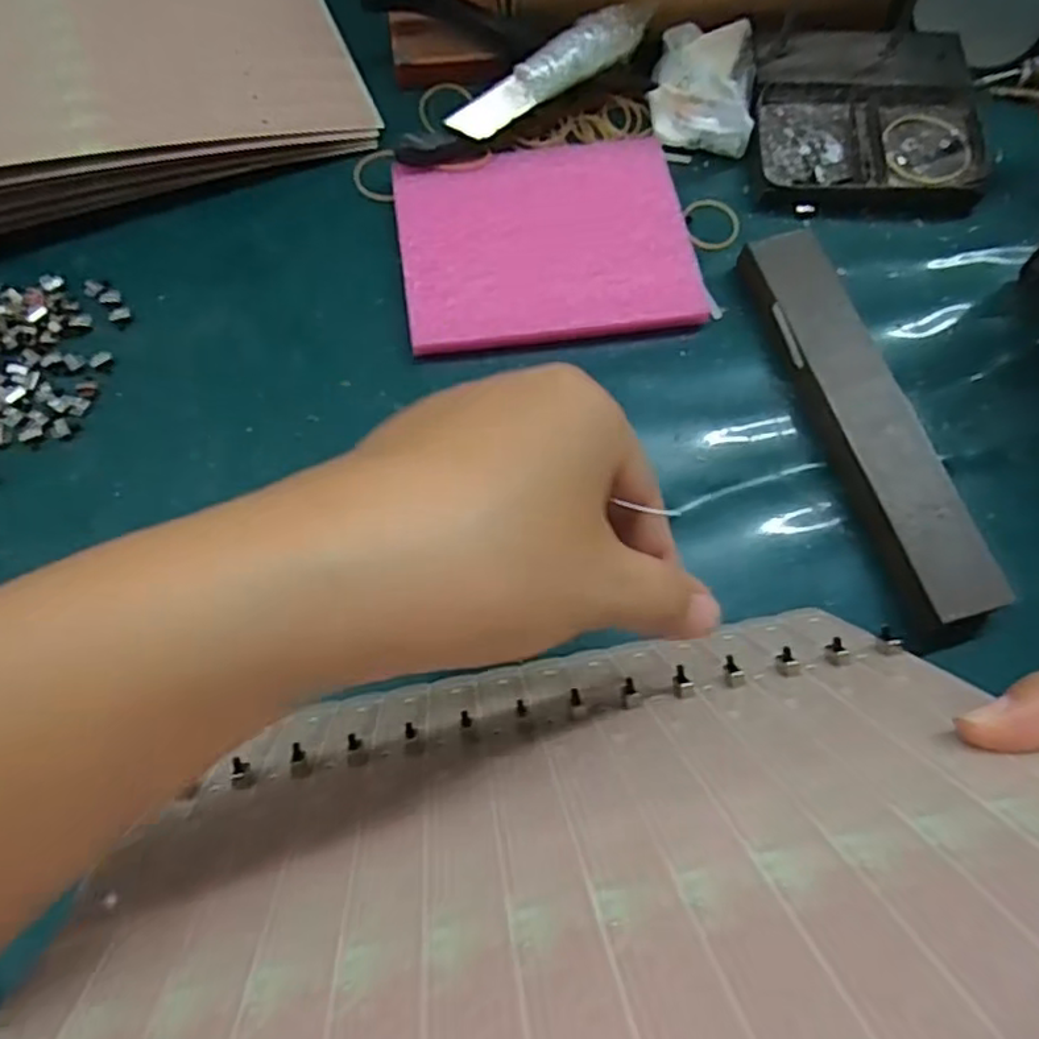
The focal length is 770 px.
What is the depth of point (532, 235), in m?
0.36
